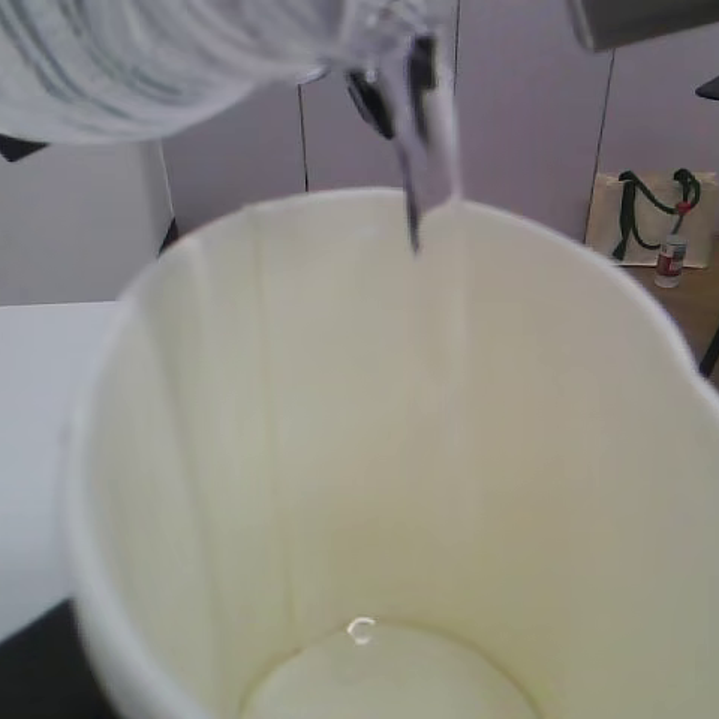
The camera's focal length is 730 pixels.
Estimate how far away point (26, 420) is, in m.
0.378
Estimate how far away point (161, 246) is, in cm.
187.4
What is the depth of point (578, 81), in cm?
191.1
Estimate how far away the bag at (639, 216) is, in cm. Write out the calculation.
Physical size ≈ 32.9 cm
Edge pixels: (591, 215), (715, 219)
Apparent size = sqrt((715 - 591)^2 + (219 - 215)^2) = 124 px
Distance from the camera = focal length * physical size / apparent size = 730 * 32.9 / 124 = 193.7 cm
